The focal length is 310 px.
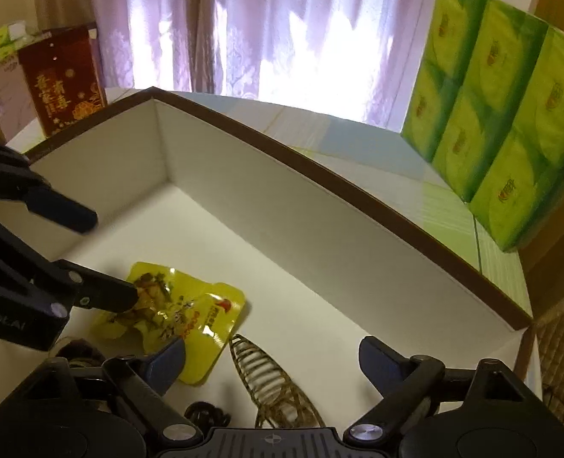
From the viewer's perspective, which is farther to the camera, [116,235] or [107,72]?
[107,72]

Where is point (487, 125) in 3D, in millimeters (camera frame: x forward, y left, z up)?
(302, -239, 128)

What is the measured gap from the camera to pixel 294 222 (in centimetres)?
22.9

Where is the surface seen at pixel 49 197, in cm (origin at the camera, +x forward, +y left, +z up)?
(16.2, 14.6, 2.5)

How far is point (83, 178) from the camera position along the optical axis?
24.6 centimetres

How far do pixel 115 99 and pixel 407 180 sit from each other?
1.604ft

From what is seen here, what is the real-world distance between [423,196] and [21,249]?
0.394 m

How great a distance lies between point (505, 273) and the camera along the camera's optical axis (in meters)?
0.301

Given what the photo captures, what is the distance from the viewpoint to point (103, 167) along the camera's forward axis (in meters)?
0.259

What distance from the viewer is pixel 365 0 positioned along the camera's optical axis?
92.7 centimetres

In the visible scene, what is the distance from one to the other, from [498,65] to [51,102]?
1.846ft

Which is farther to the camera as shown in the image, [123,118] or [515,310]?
[123,118]

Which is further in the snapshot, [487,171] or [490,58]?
[487,171]

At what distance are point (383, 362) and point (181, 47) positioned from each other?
1445mm

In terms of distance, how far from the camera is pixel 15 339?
7.1 cm

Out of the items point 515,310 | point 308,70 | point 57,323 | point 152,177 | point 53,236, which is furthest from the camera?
point 308,70

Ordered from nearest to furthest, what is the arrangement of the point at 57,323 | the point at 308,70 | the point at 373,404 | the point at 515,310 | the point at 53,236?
1. the point at 57,323
2. the point at 515,310
3. the point at 373,404
4. the point at 53,236
5. the point at 308,70

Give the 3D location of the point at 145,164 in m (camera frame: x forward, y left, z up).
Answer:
(0.300, 0.138, 0.068)

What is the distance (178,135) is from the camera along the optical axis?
0.271 metres

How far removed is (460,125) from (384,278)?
0.898ft

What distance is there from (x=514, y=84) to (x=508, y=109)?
1.18 inches

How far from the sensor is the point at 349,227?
0.635 ft

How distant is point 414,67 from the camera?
100.6 centimetres
